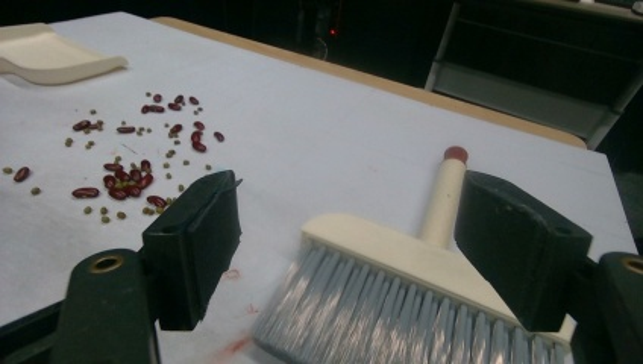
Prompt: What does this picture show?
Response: Dark gripper jaws are in front of a cream brush with grey bristles on a white-covered table, with scattered red beans, small greenish beans and a cream dustpan beyond.

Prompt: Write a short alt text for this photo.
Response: A gripper by a hand brush on a table with spilled beans and a dustpan.

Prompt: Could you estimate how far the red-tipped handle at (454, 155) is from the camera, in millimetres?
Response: About 317 millimeters.

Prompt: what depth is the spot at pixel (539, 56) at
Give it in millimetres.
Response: About 1385 millimeters.

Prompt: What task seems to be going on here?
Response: The gripper seems to be about to pick up the brush to sweep up the scattered beans.

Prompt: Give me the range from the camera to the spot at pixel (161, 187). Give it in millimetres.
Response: About 256 millimeters.

